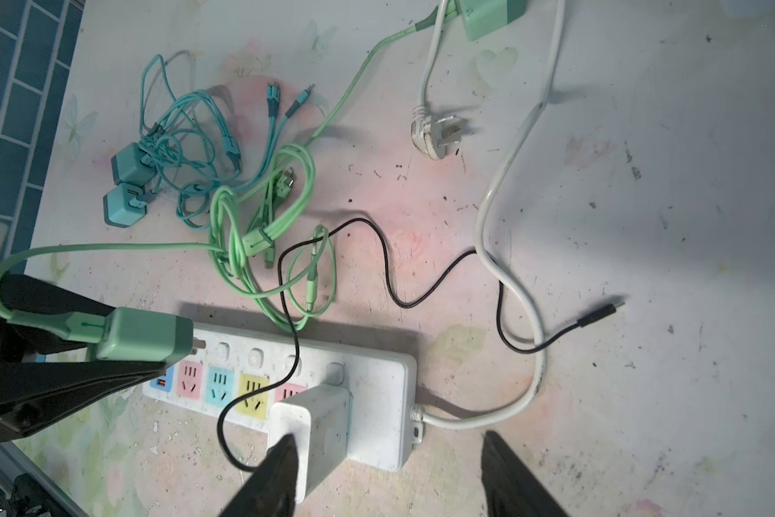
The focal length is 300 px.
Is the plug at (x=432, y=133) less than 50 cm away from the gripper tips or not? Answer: yes
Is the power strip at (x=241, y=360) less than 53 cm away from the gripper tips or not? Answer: yes
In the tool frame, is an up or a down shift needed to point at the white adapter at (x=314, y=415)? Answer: down
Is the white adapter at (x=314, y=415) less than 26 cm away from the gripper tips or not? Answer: yes
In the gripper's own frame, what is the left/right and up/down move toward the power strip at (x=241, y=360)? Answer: 13.3 cm left; 10.4 cm down
